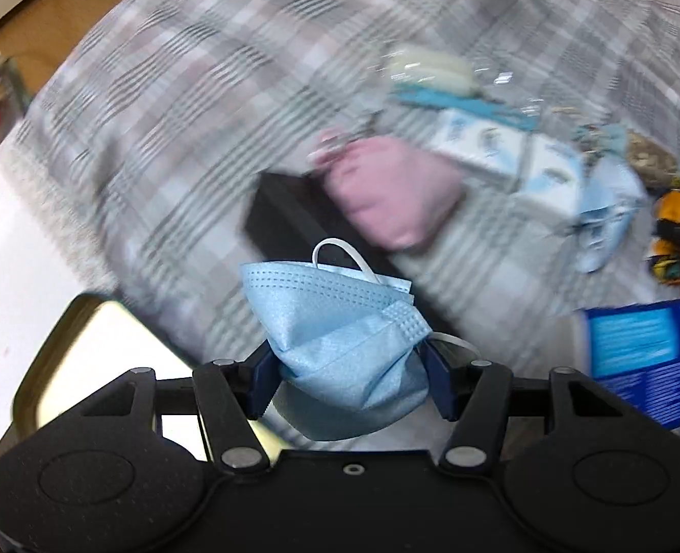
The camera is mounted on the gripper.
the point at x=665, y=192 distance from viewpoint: 25 centimeters.
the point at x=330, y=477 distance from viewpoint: 6 centimeters.
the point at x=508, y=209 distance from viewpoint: 28 centimeters.
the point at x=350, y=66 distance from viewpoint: 33 centimeters.
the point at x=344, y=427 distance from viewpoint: 13 centimeters.
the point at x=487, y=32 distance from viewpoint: 36 centimeters.
